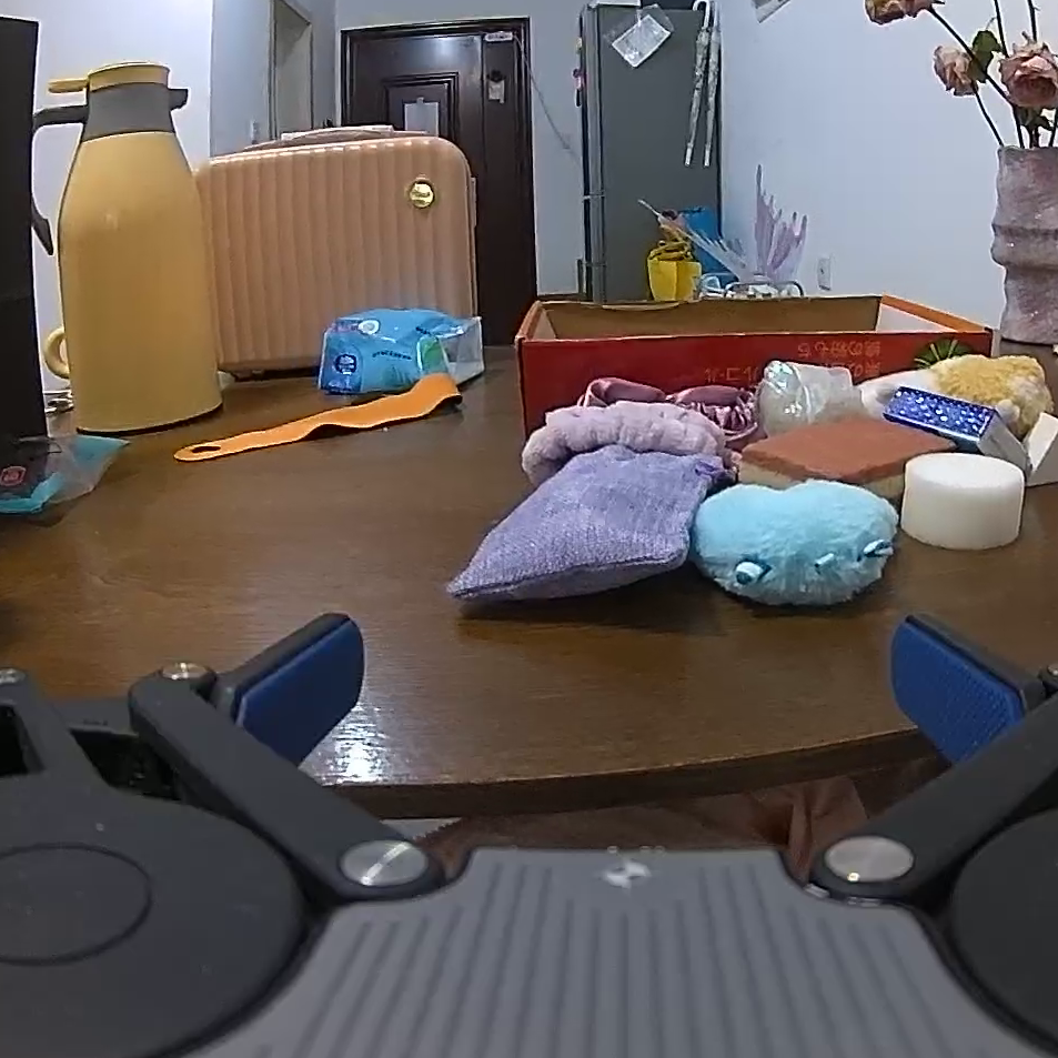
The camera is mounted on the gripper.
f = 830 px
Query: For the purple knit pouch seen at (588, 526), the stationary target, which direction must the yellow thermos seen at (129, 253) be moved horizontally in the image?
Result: Right.
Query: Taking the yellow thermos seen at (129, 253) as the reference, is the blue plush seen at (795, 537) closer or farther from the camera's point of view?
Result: Closer.
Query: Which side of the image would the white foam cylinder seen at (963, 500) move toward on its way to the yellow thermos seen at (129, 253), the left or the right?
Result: Left.
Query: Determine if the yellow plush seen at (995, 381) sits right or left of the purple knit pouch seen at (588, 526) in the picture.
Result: Right.
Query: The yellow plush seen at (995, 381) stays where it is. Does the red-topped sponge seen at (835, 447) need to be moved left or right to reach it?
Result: Right.
